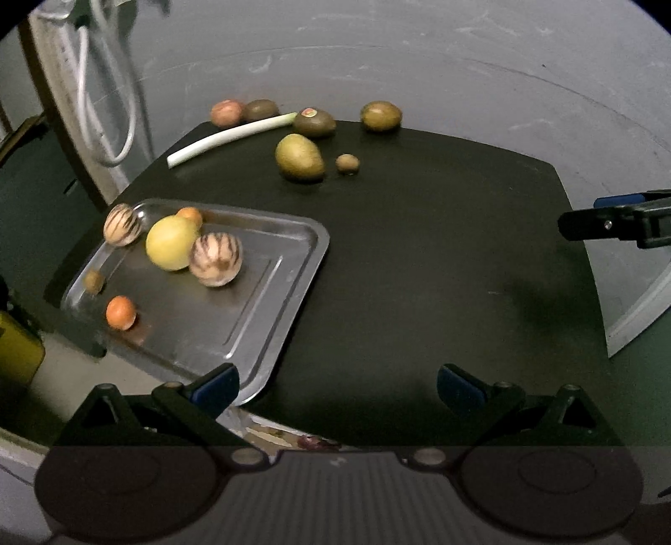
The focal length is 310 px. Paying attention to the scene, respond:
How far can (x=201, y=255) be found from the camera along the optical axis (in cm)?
25.9

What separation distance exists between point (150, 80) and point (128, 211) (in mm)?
457

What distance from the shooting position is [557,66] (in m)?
0.296

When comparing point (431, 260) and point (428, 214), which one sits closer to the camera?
point (431, 260)

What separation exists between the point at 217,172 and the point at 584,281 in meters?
0.518

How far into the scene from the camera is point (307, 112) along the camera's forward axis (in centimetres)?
42.9

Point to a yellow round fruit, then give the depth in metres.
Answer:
(170, 242), 0.277 metres

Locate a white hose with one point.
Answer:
(83, 91)

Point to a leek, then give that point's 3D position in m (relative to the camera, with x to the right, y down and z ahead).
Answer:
(228, 138), at (-0.195, -0.267, 0.462)

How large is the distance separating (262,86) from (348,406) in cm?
55.8

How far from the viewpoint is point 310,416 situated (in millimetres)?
224

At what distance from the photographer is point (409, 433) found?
8.35 inches

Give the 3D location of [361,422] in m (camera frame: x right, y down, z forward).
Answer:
(0.013, 0.094, 0.220)

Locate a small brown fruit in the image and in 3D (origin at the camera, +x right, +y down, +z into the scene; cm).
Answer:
(92,279), at (-29.5, -1.8, 28.4)

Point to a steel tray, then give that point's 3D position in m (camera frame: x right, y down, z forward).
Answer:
[268, 301], at (-0.068, 0.006, 0.282)

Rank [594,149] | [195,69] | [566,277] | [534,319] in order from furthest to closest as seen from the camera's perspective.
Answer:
[195,69]
[594,149]
[566,277]
[534,319]

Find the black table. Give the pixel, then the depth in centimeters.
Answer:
(420,260), 30.7 centimeters

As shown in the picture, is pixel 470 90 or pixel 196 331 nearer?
pixel 196 331

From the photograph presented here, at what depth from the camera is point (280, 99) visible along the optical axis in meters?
0.497

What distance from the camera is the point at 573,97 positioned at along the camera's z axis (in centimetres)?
32.3

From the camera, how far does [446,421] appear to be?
21.5 cm

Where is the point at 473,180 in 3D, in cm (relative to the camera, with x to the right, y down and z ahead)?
(17.9, -15.8, 38.9)

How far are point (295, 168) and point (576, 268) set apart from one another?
1.187 feet
